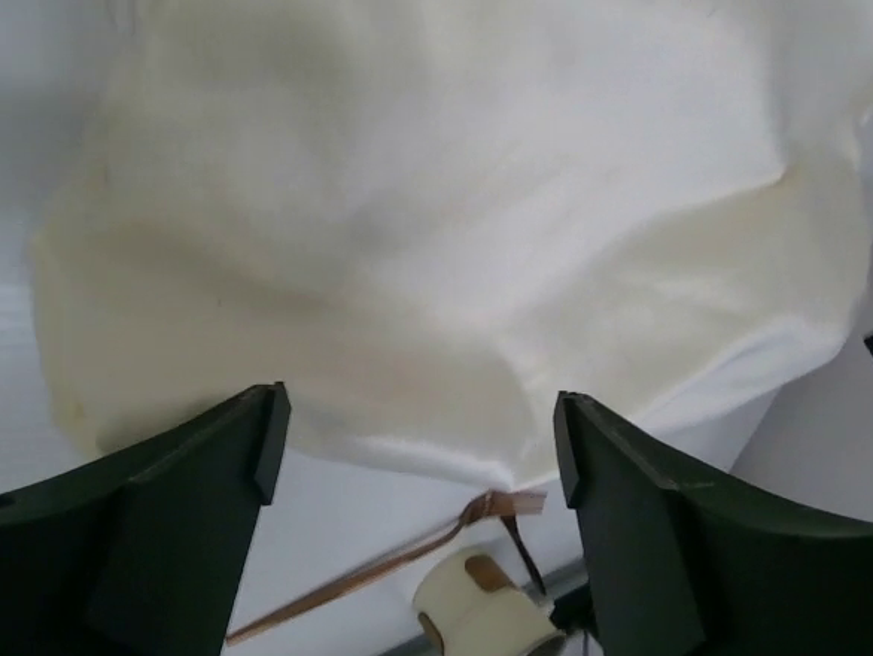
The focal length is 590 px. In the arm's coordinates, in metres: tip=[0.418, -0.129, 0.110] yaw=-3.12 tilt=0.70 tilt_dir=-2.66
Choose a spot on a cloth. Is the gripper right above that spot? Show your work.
Cloth: at (435, 203)
Where the gripper would land: (275, 269)
Gap right in the image ≈ 0.069 m
Gap up in the image ≈ 0.010 m
Image right, in the arm's axes = (cos(yaw), sin(yaw)) = (cos(-3.12), sin(-3.12)) = (-1.000, -0.022)
Image up, in the arm's axes = (-sin(yaw), cos(yaw)) = (0.022, -1.000)
Move = gap right * image right + gap up * image up = 0.069 * (-1.000, -0.022) + 0.010 * (0.022, -1.000) = (-0.069, -0.012) m
New position = tip + move = (0.418, -0.129) + (-0.069, -0.012) = (0.349, -0.141) m
Distance to move = sqrt((-0.069)^2 + (-0.012)^2) = 0.070 m
Lined up (within 0.02 m)? 0.070 >= 0.02, so no
